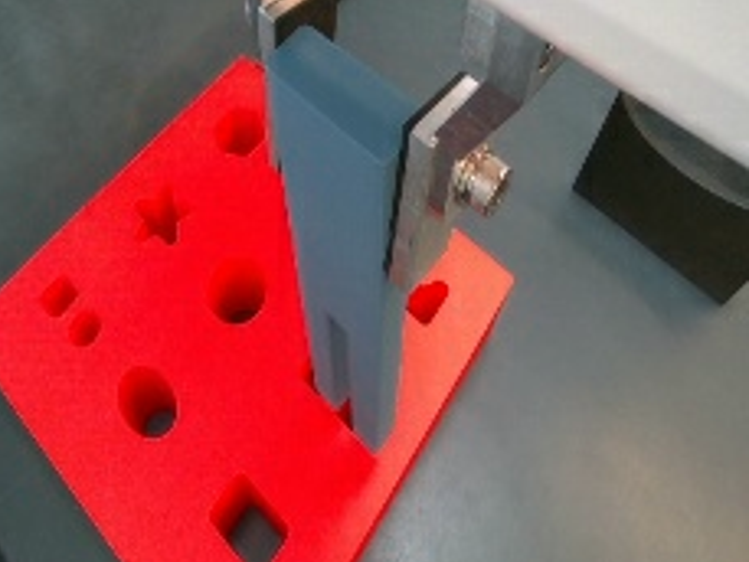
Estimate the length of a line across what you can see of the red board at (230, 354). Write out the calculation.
Actual span ≈ 22.4 cm
Edge pixels: (85, 209), (384, 507)
Span in the image = sqrt((384 - 85)^2 + (507 - 209)^2) = 422 px
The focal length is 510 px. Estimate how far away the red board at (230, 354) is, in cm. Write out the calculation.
Distance = focal length * actual span / span in the image = 510 * 22.4 / 422 = 27.1 cm
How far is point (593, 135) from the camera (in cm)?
41.4
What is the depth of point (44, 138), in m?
0.346
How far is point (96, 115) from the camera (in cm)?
36.3
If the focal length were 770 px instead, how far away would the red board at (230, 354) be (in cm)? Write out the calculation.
Distance = focal length * actual span / span in the image = 770 * 22.4 / 422 = 40.9 cm
